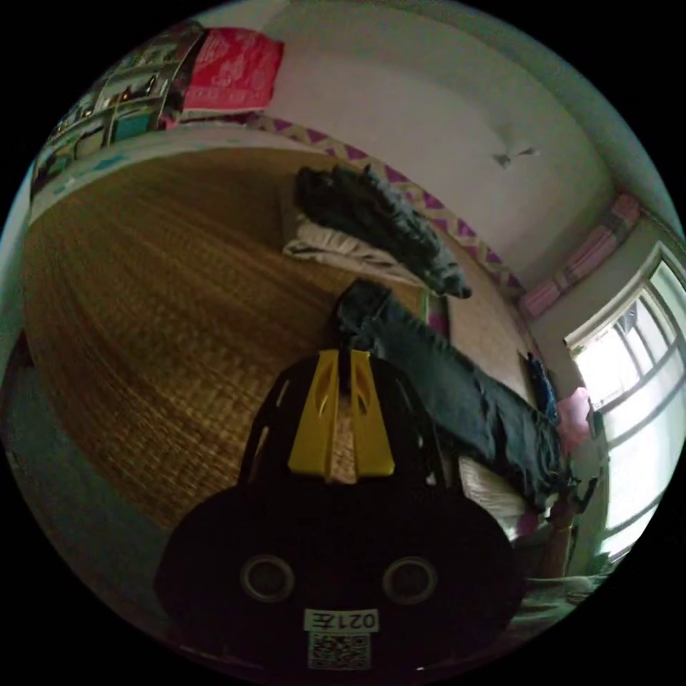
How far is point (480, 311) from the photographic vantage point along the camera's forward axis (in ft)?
2.629

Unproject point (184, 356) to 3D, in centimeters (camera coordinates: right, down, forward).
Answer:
(-17.0, 0.8, 16.9)

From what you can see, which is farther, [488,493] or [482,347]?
[482,347]

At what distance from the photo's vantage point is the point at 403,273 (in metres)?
0.460

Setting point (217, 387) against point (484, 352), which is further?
point (484, 352)

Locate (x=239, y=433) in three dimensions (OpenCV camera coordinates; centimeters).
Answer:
(-10.1, 7.9, 16.3)

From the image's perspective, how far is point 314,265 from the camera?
0.344m

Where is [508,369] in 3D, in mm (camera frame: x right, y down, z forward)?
(648, 82, 660)

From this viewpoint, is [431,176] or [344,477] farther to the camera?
[431,176]

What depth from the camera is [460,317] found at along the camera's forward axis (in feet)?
1.971

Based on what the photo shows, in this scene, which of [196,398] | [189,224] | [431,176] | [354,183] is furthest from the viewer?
[431,176]

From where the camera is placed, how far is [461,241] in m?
1.838

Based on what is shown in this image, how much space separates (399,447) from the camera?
66 millimetres

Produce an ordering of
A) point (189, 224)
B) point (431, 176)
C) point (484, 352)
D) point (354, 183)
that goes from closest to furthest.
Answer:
point (189, 224)
point (354, 183)
point (484, 352)
point (431, 176)

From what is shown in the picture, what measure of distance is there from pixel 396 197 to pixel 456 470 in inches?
22.07

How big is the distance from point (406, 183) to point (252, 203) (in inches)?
77.34

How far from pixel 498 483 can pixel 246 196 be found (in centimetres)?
91.6

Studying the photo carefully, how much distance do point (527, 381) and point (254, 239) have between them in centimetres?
120.9

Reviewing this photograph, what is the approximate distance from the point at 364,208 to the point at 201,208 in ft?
1.116

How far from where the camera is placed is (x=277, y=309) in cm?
25.8

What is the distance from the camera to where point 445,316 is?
556mm

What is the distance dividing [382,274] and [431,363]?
220 millimetres

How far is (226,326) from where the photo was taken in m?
0.211
